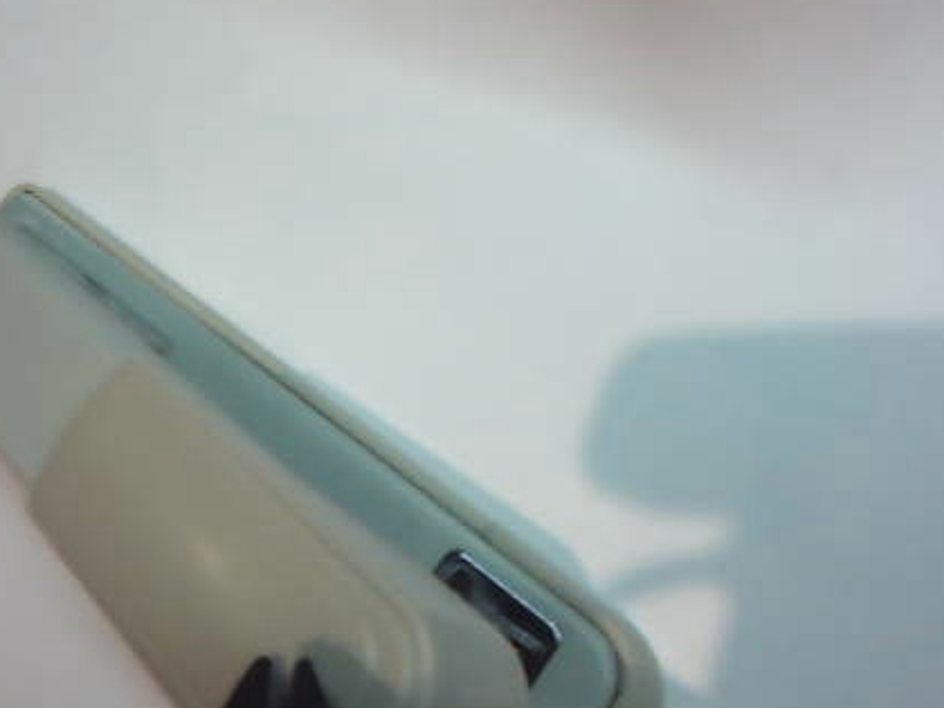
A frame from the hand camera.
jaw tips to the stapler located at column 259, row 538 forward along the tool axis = 0.021 metres
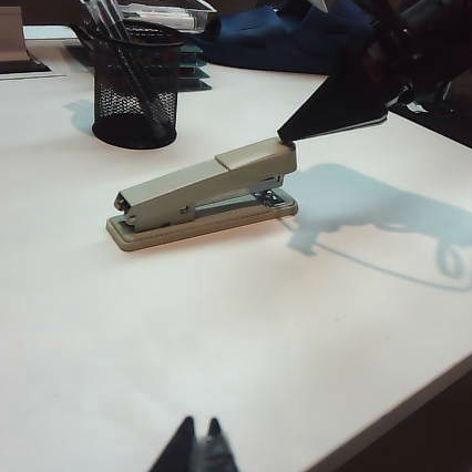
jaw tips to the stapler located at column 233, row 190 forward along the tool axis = 0.285 metres
